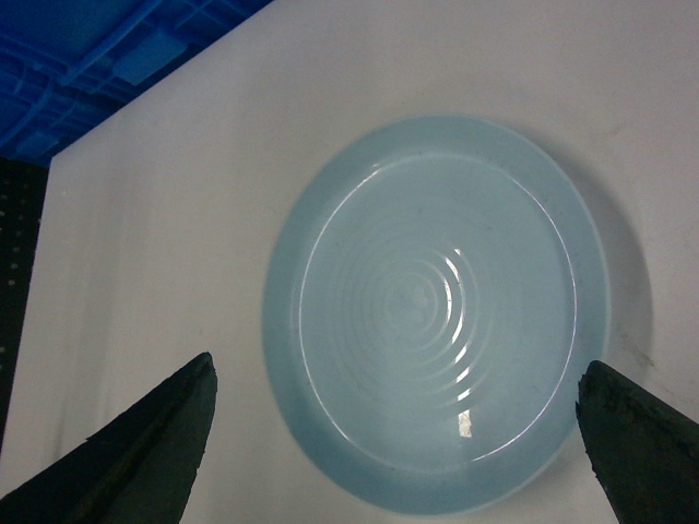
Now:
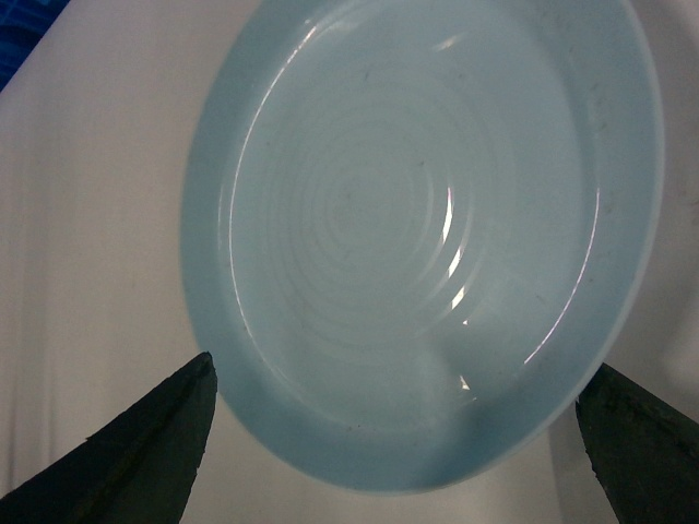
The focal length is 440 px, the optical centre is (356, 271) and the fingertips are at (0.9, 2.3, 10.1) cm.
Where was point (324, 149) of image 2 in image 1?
[383, 257]
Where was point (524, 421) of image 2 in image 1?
[522, 472]
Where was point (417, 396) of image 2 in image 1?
[446, 448]
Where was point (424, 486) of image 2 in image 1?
[452, 512]
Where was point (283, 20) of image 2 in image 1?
[358, 162]
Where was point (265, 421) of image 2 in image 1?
[327, 458]
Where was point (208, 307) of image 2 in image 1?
[281, 363]
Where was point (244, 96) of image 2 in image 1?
[321, 206]
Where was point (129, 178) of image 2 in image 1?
[202, 244]
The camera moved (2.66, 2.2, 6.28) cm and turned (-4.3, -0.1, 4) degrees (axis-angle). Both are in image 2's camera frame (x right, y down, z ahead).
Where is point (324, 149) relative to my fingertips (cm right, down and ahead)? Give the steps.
In image 1: (383, 257)
Lens distortion: small
Corrected for the turn = (383, 257) rotated by (4.3, 0.1, -4) degrees = (382, 222)
Shift in y = 222 - 149 = 73 px
Pixels from centre = 222 - 271 = -49 px
Depth = (focal length · move down - pixels from centre · move ahead) / shift = (440 · 2.2 - (-49) · 6.28) / 73 = (968 - (-307.72)) / 73 = 1275.72 / 73 = 17.5 cm
Right of the camera = (x - centre x) · depth / focal length = (324 - 356) · 17.5 / 440 = -1.3 cm
Down from the camera = (y - centre y) · depth / focal length = (149 - 271) · 17.5 / 440 = -4.9 cm
From the fingertips = (right, down, depth) - fingertips = (-1.3, -4.9, 17.5) - (0.9, 2.3, 10.1) = (-2.2, -7.2, 7.4) cm
Would closing now pinch that exact spot? no
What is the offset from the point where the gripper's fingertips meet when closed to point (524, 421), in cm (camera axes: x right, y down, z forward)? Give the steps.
In image 1: (522, 472)
Lens distortion: small
Corrected for the turn = (522, 472) rotated by (4.3, 0.1, -4) degrees = (530, 422)
Shift in x = 530 - 524 = 6 px, too small to triangulate
Depth ≈ 10.7 cm
Right of the camera = (x - centre x) · depth / focal length = (524 - 356) · 10.7 / 440 = 4.1 cm
Down from the camera = (y - centre y) · depth / focal length = (421 - 271) · 10.7 / 440 = 3.6 cm
From the fingertips = (right, down, depth) - fingertips = (4.1, 3.6, 10.7) - (0.9, 2.3, 10.1) = (3.2, 1.3, 0.6) cm
Would closing now pinch that exact spot? maybe
